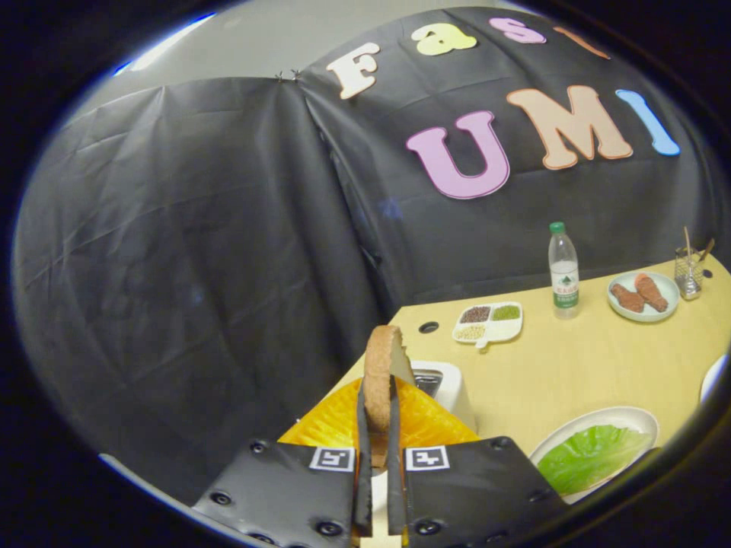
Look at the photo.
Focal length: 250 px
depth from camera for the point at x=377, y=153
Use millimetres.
approx. 844 millimetres
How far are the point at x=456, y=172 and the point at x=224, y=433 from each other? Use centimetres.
approx. 117.8 centimetres
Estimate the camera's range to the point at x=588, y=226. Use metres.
approx. 0.529 metres
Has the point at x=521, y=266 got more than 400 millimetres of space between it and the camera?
yes
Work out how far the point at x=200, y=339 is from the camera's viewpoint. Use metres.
approx. 0.525 metres
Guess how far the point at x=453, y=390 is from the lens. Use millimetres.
approx. 197 millimetres
